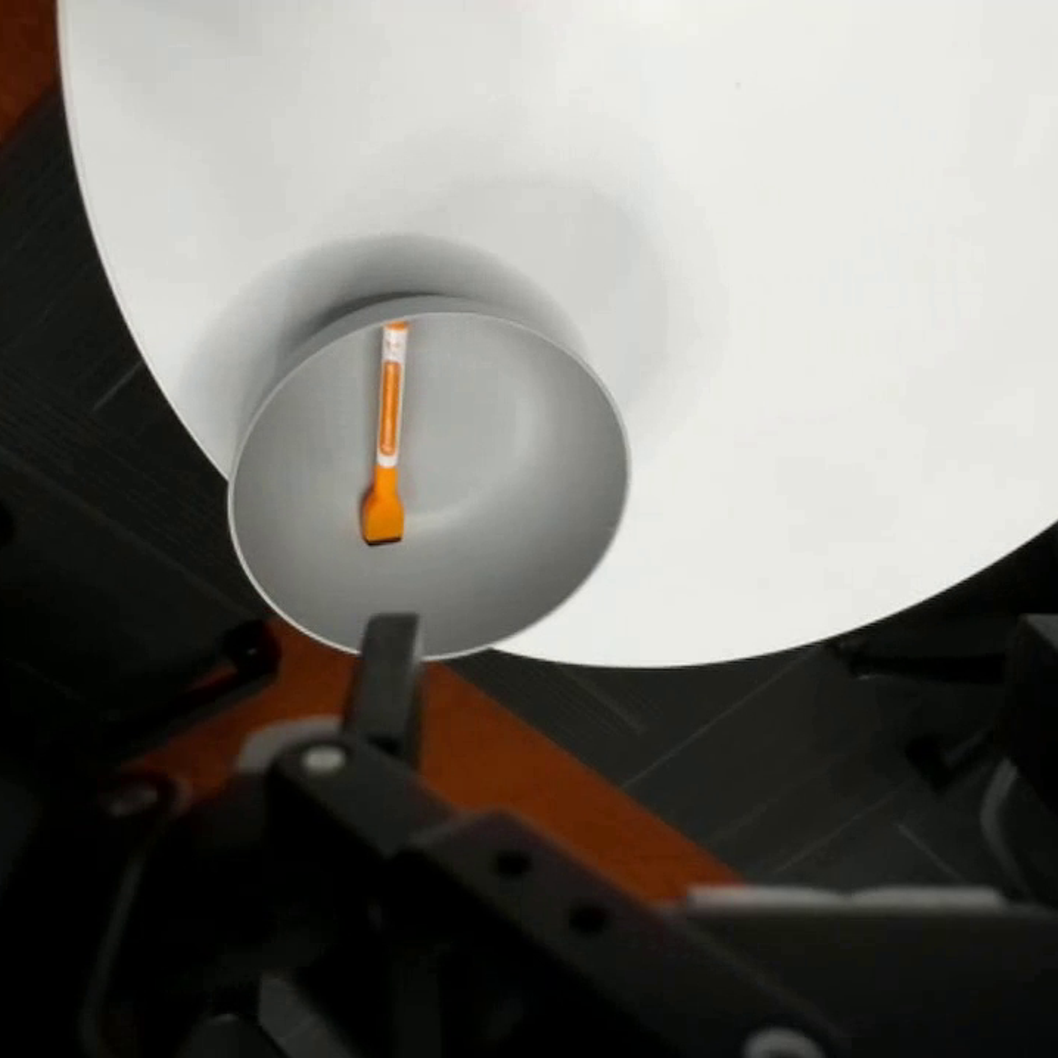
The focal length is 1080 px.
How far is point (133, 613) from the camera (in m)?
1.415
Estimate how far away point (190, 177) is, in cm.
42.2
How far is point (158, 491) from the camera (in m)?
1.334
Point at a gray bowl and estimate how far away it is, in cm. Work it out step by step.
Pixel: (515, 444)
Endpoints: (324, 642), (532, 329)
Size in pixels = √((532 − 324)² + (642 − 329)²) = 376 px
Real size ≈ 16.7 cm
Depth = focal length × real size ÷ size in pixels = 1080 × 16.7 ÷ 376 = 48.0 cm
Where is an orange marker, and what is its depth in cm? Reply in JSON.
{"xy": [383, 513], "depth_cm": 50.5}
